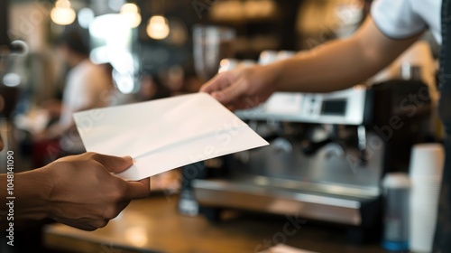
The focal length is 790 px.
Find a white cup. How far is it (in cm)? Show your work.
Position in the image: (427, 160)
Edge pixels: (409, 174), (443, 147)
Size in pixels = √((443 - 409)² + (174 - 147)²) = 43 px
Physical size ≈ 10.7 cm
Depth = focal length × physical size / size in pixels = 790 × 10.7 / 43 = 196.6 cm
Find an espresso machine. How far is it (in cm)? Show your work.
Position in the image: (317, 155)
Edge pixels: (179, 204), (428, 116)
Size in pixels = √((428 - 179)² + (204 - 116)²) = 264 px
Physical size ≈ 71.6 cm
Depth = focal length × physical size / size in pixels = 790 × 71.6 / 264 = 214.3 cm
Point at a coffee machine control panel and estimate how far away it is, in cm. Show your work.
Position in the image: (312, 107)
Edge pixels: (235, 111), (365, 104)
Size in pixels = √((365 - 235)² + (111 - 104)²) = 130 px
Physical size ≈ 35.3 cm
Depth = focal length × physical size / size in pixels = 790 × 35.3 / 130 = 214.5 cm
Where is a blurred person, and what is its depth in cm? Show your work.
Position in the image: (73, 98)
Edge pixels: (42, 164), (86, 43)
Size in pixels = √((86 - 42)² + (164 - 43)²) = 129 px
Physical size ≈ 71.1 cm
Depth = focal length × physical size / size in pixels = 790 × 71.1 / 129 = 435.4 cm
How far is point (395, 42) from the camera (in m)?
1.990
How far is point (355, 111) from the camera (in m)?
2.047
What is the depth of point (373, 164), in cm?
210.5
